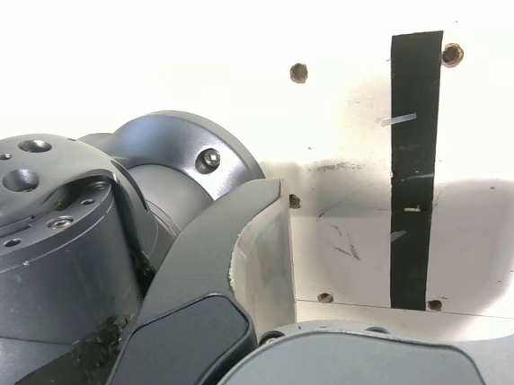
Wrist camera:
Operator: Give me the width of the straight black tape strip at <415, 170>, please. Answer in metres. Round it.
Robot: around 0.02 m
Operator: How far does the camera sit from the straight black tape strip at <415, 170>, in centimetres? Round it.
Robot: around 17 cm
